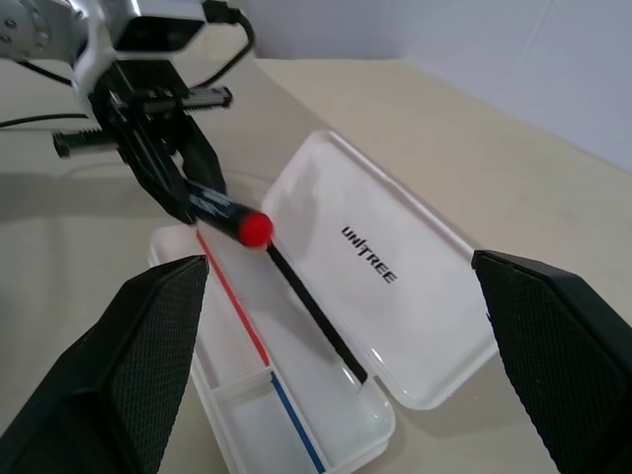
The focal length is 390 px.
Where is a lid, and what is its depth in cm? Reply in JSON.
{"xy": [387, 272], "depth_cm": 24.4}
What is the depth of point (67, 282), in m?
0.26
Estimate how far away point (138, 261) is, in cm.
28.2
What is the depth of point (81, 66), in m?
0.23
